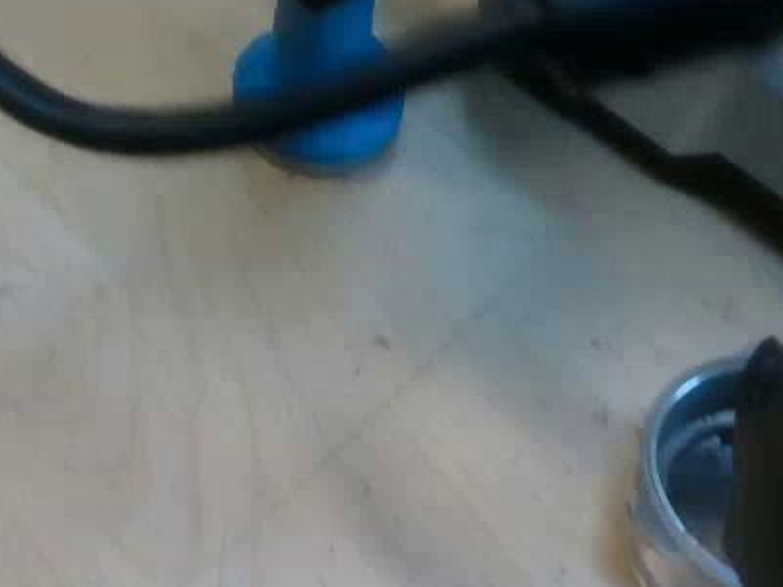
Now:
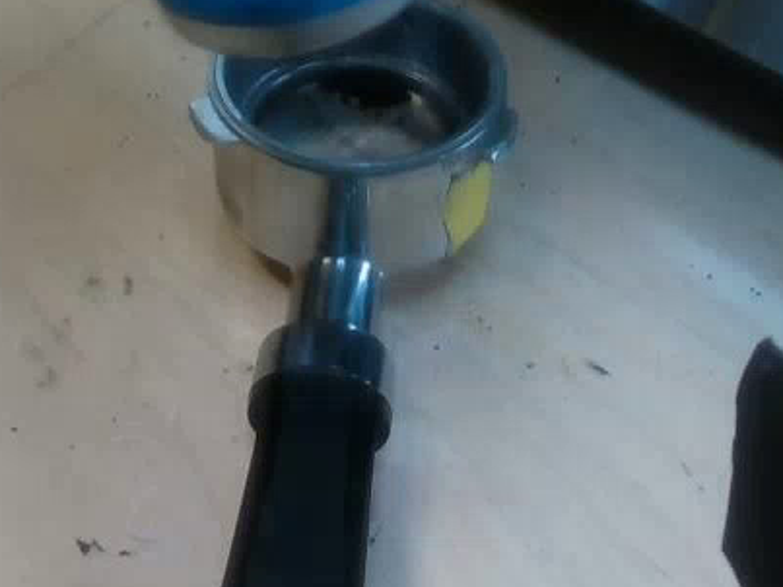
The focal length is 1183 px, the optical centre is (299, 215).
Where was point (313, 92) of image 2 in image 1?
[714, 447]
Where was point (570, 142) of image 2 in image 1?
out of view
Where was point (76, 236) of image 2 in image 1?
[485, 562]
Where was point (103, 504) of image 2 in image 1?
out of view
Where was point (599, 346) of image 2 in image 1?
out of view
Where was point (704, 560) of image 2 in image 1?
out of view
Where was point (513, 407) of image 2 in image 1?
out of view
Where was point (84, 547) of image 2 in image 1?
out of view
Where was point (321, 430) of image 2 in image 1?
out of view
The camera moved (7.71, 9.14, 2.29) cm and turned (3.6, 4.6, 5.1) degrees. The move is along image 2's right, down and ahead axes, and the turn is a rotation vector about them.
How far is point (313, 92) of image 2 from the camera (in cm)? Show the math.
Match in image 1: (714, 447)
Lens distortion: small
Without the rotation = (714, 447) rotated by (-3.6, -4.6, -5.1) degrees = (637, 485)
Parallax in y = 485 - 92 = 393 px
Pixels from centre = 485 - 215 = 270 px
Depth = (focal length * move down - pixels from centre * move ahead) / parallax = (1183 * 9.14 - 270 * 2.29) / 393 = (10812.62 - 618.3) / 393 = 10194.32 / 393 = 25.9 cm
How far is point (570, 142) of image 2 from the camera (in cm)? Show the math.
Match in image 1: out of view, so can't triangulate
Depth ≈ 27.9 cm
